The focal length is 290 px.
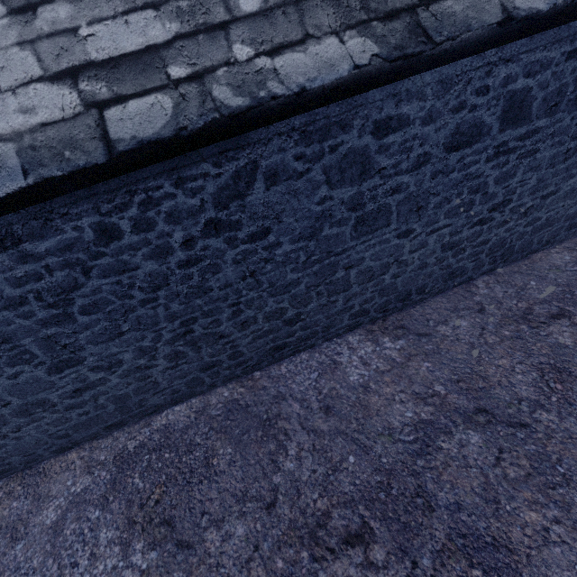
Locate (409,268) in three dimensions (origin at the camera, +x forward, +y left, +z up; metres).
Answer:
(3.59, -1.51, 0.25)

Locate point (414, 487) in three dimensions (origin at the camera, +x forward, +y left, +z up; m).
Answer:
(2.53, -1.10, -1.75)

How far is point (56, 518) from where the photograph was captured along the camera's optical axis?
9.95ft

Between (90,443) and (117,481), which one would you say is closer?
(117,481)

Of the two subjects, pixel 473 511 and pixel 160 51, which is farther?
pixel 473 511

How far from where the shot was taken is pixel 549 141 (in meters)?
3.12

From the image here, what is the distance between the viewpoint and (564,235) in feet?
13.8

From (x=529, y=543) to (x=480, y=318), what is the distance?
2.22 meters

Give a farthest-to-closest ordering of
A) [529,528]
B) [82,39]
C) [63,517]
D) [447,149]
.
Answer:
1. [63,517]
2. [447,149]
3. [529,528]
4. [82,39]

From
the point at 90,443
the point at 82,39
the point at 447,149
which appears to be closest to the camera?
the point at 82,39

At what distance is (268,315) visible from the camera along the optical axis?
10.9 feet

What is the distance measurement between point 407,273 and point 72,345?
3.75 meters

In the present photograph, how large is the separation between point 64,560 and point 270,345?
281 cm

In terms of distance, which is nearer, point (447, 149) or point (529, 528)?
point (529, 528)

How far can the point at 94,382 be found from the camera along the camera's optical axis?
3.11m

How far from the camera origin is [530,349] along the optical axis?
3199mm

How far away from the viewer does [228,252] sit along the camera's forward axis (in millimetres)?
2715

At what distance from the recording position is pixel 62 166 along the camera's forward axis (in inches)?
71.2

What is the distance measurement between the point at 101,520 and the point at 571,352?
5.18 m

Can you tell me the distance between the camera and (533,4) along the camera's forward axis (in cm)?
214

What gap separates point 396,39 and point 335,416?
336cm

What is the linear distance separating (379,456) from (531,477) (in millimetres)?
1210

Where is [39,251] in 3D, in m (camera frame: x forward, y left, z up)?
(2.22, 1.92, 0.28)
